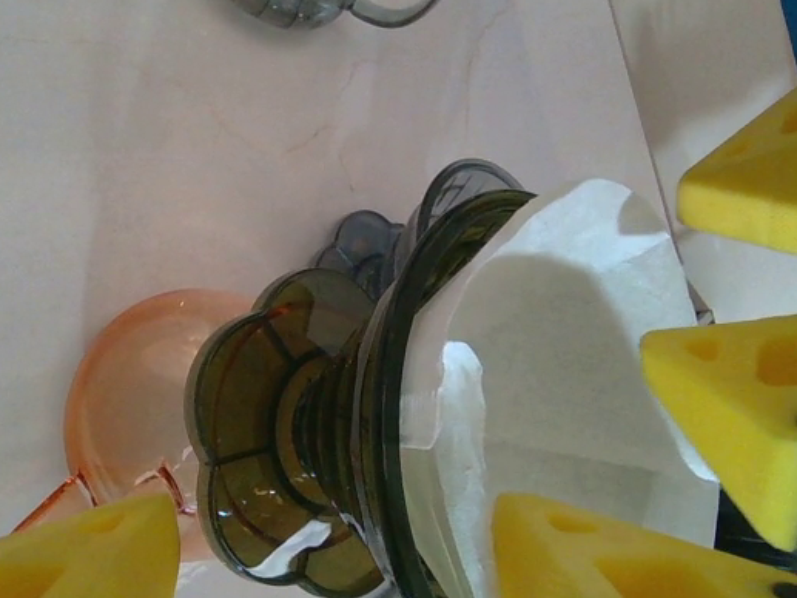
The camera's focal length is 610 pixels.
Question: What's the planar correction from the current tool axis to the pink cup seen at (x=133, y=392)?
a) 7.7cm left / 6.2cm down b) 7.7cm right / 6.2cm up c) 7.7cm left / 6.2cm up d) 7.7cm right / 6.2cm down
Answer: a

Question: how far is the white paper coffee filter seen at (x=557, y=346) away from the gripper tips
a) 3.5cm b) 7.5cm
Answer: b

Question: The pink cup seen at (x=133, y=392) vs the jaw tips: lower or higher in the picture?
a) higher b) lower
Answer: a

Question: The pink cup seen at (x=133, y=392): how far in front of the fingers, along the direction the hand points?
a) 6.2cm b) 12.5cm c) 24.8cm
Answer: b

